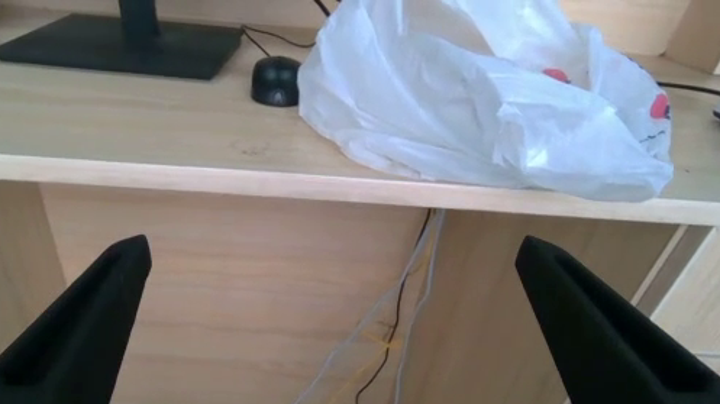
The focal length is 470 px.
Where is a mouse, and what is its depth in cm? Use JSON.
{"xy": [273, 80], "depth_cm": 41.5}
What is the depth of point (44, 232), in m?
0.818
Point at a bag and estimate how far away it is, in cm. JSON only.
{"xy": [493, 87], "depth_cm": 23.4}
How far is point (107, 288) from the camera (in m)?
0.107
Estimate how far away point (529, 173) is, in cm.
25.8
